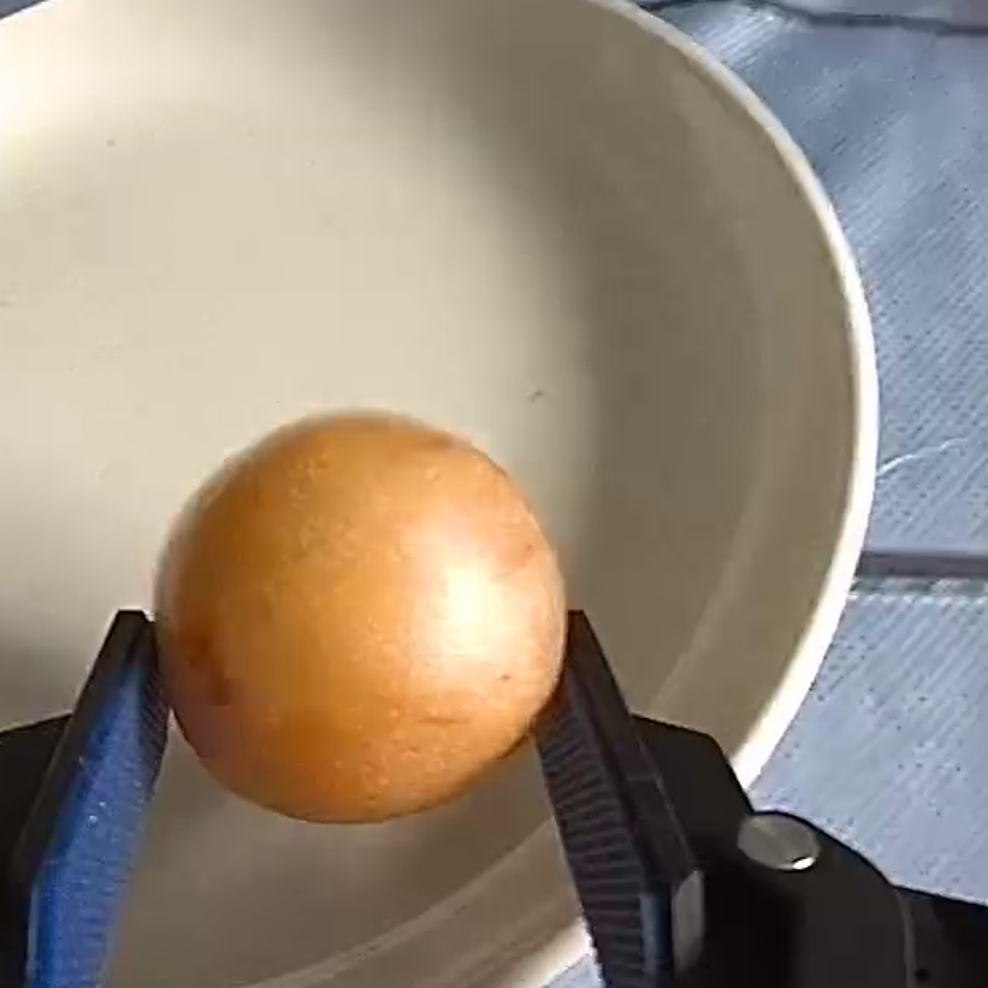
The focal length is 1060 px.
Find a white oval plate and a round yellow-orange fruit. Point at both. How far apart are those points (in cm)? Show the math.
White oval plate: at (174, 212), depth ≈ 24.2 cm
Round yellow-orange fruit: at (365, 579), depth ≈ 9.6 cm
Offset in the image plane ≈ 7.0 cm
Depth offset = 24.2 - 9.6 = 14.6 cm
Total distance = √(offset in the image plane² + depth offset²) = √(7.0² + 14.6²) = 16.2 cm
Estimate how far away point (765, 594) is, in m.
0.129
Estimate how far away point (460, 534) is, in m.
0.100
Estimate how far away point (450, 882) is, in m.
0.130
